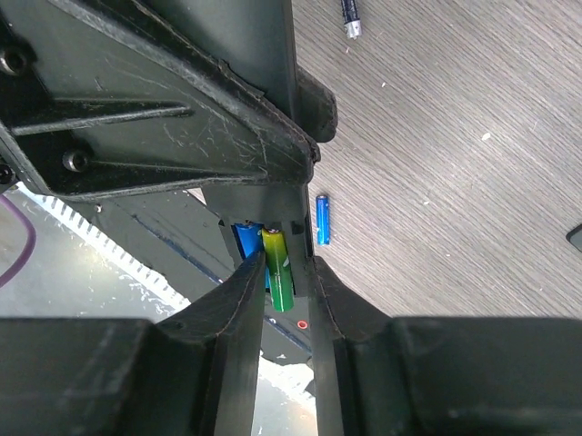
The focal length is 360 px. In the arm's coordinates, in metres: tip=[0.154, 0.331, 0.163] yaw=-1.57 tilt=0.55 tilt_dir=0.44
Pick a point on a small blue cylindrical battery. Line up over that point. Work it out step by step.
Small blue cylindrical battery: pixel (322, 200)
Going straight down, the gripper lands at: (285, 260)
Error right in the image ≈ -0.009 m (as if seen from straight overhead; perspective puts the point's pixel right of the landing spot)
Error up in the image ≈ -0.020 m (as if seen from straight overhead; perspective puts the point's pixel above the landing spot)
Image right, in the arm's axes = (cos(yaw), sin(yaw)) = (cos(-1.57), sin(-1.57)) = (0.001, -1.000)
Image up, in the arm's axes = (-sin(yaw), cos(yaw)) = (1.000, 0.001)
Move = error right × image right + error up × image up = -0.009 × (0.001, -1.000) + (-0.020) × (1.000, 0.001) = (-0.020, 0.009) m
New position = tip + move = (0.154, 0.331) + (-0.020, 0.009) = (0.134, 0.340) m
Distance to move = √((-0.020)² + 0.009²) = 0.022 m
Already lined up (within 0.02 m)? 0.022 ≥ 0.02, so no
